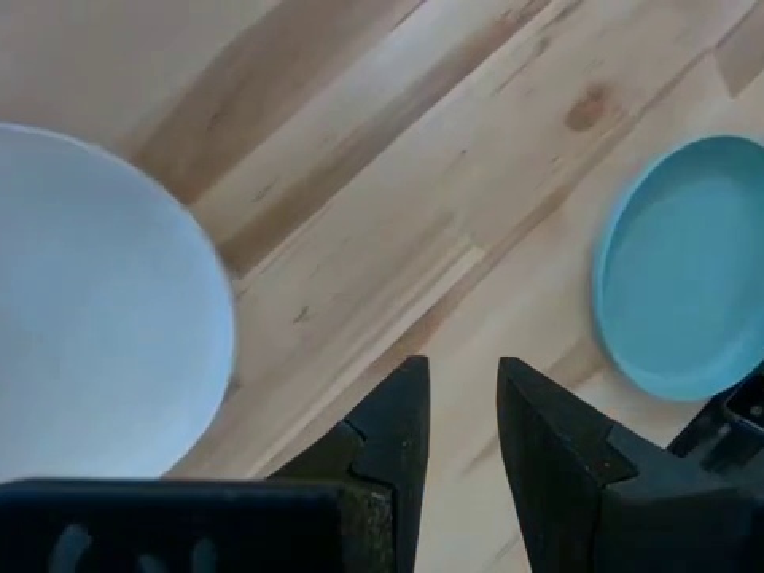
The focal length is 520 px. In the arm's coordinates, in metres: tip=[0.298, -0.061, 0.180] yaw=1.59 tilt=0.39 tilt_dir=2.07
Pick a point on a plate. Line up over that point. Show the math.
Plate: at (702, 244)
Where the gripper would land: (324, 270)
Gap right in the picture ≈ 0.271 m
Gap up in the picture ≈ 0.006 m
Picture right, in the arm's axes = (cos(yaw), sin(yaw)) = (cos(1.59), sin(1.59)) = (-0.019, 1.000)
Picture up, in the arm's axes = (-sin(yaw), cos(yaw)) = (-1.000, -0.019)
Move = gap right × picture right + gap up × picture up = 0.271 × (-0.019, 1.000) + 0.006 × (-1.000, -0.019) = (-0.011, 0.271) m
New position = tip + move = (0.298, -0.061) + (-0.011, 0.271) = (0.287, 0.210) m
Length of the move = √((-0.011)² + 0.271²) = 0.271 m
Lined up before the move (within 0.02 m)? 0.271 ≥ 0.02, so no
